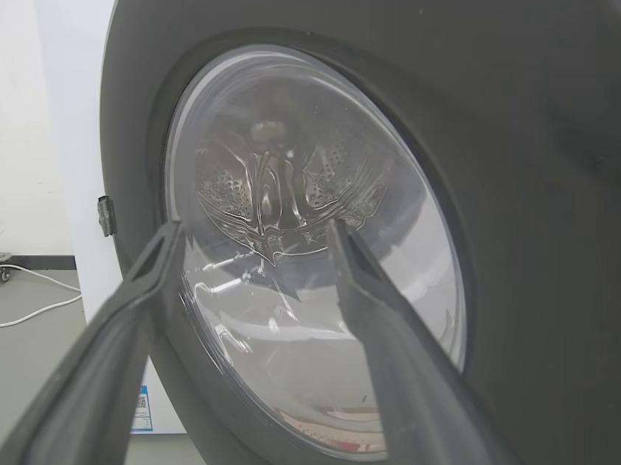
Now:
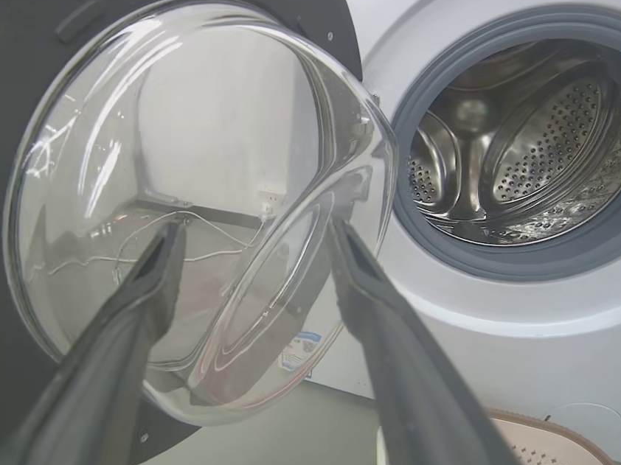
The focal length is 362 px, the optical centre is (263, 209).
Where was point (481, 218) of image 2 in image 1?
[302, 225]
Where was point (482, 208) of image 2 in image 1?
[301, 215]
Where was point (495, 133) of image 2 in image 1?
[297, 147]
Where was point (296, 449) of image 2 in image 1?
out of view
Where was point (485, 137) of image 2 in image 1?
[290, 151]
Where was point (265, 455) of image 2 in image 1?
out of view
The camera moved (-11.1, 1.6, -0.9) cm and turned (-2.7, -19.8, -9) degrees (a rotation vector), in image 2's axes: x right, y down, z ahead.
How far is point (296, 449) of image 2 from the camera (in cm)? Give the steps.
Match in image 1: out of view, so can't triangulate
Depth ≈ 58.7 cm
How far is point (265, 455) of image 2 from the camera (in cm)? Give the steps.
Match in image 1: out of view, so can't triangulate
Depth ≈ 57.9 cm
